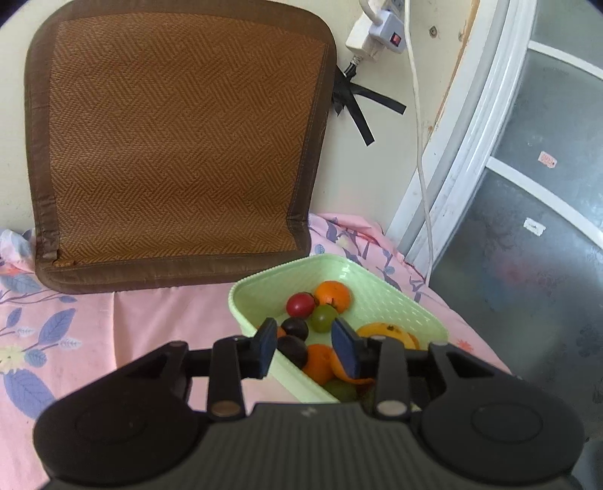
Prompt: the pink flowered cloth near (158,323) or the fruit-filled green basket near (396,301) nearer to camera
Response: the pink flowered cloth

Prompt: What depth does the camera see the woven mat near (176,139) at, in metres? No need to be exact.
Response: roughly 0.27 m

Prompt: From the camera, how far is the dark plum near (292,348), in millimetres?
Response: roughly 208 mm

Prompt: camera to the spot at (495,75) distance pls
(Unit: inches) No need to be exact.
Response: roughly 15 in

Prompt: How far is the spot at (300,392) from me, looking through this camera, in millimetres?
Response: roughly 191 mm

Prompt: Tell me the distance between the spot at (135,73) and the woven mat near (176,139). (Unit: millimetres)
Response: roughly 96 mm

